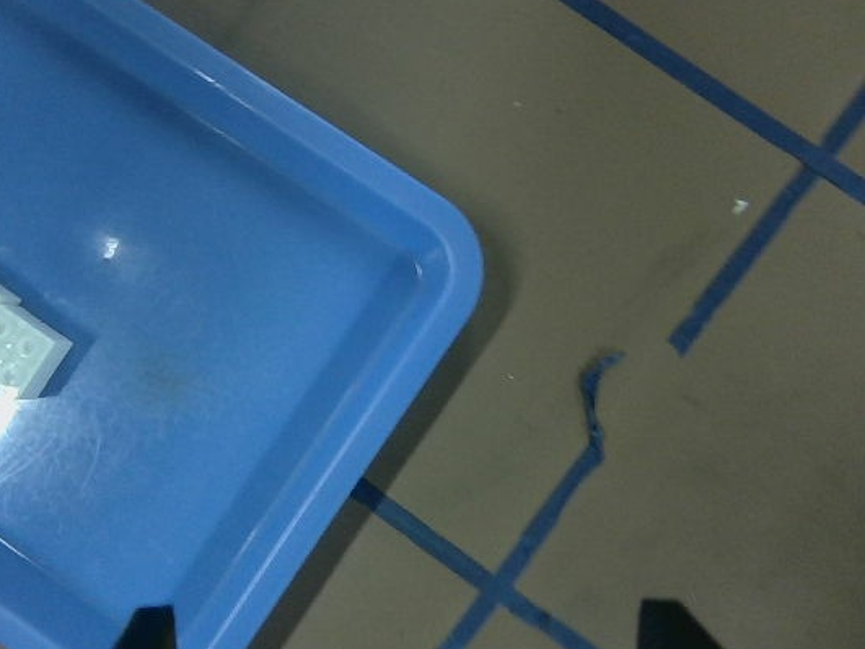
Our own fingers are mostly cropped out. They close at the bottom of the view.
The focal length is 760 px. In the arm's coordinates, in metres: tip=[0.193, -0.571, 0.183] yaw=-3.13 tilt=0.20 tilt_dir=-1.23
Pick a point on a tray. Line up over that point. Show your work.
Tray: at (258, 289)
Spot straight below the gripper: (403, 504)
Gap right in the picture ~ -0.064 m
Gap up in the picture ~ 0.101 m
Picture right, in the arm's axes = (cos(yaw), sin(yaw)) = (cos(-3.13), sin(-3.13)) = (-1.000, -0.012)
Picture up, in the arm's axes = (-sin(yaw), cos(yaw)) = (0.012, -1.000)
Move = gap right * picture right + gap up * picture up = -0.064 * (-1.000, -0.012) + 0.101 * (0.012, -1.000) = (0.065, -0.100) m
New position = tip + move = (0.193, -0.571) + (0.065, -0.100) = (0.258, -0.671) m
Distance to move = sqrt(0.065**2 + (-0.100)**2) = 0.119 m
Already lined up (within 0.02 m)? 0.119 >= 0.02, so no
